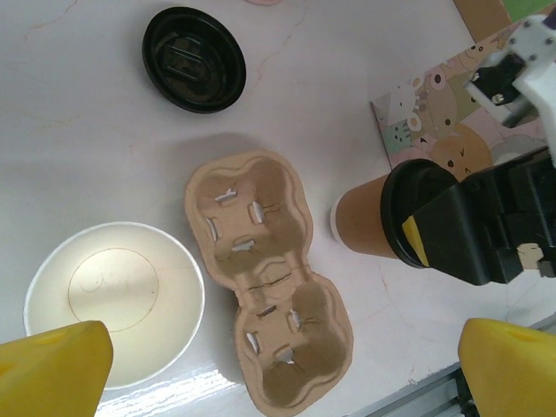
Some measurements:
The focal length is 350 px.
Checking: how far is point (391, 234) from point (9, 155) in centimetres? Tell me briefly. I get 28.1 cm.
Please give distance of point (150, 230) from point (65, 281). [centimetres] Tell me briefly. They're about 9.0 cm apart.
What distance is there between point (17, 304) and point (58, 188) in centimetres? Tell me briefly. roughly 8.4 cm
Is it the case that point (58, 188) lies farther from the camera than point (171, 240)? yes
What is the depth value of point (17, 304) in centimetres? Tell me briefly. Close to 23.5 cm.
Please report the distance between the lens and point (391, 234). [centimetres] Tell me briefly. Looks like 26.1 cm.
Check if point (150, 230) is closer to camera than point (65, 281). yes
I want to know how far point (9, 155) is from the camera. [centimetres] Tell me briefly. I'd estimate 24.2 cm.
